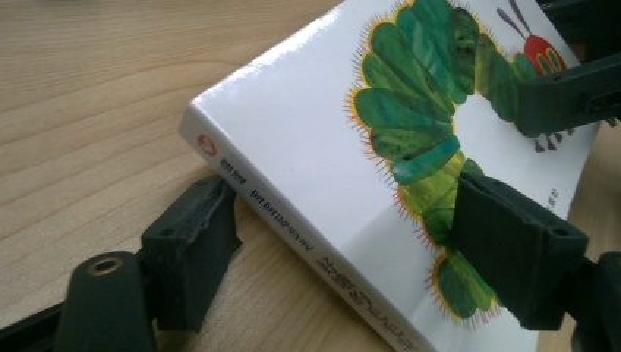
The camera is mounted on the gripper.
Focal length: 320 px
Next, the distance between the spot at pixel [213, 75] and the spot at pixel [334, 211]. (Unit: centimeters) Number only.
10
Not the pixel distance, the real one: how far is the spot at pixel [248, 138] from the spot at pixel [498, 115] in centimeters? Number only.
10
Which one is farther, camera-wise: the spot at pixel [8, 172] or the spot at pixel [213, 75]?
spot at pixel [213, 75]
